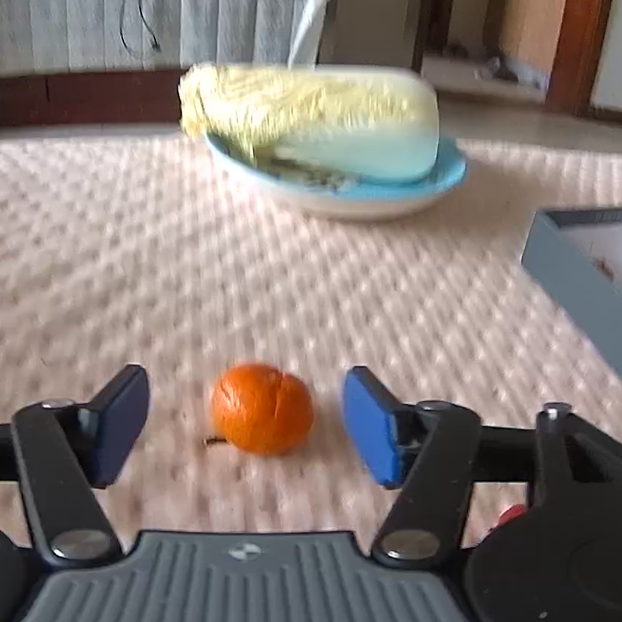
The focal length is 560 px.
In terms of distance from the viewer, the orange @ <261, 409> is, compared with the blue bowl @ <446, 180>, closer.
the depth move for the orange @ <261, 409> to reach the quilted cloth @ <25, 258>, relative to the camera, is farther
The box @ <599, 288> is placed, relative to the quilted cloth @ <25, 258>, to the right in this shot.
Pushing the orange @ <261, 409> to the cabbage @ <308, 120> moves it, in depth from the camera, farther
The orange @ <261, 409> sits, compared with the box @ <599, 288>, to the left in the photo.
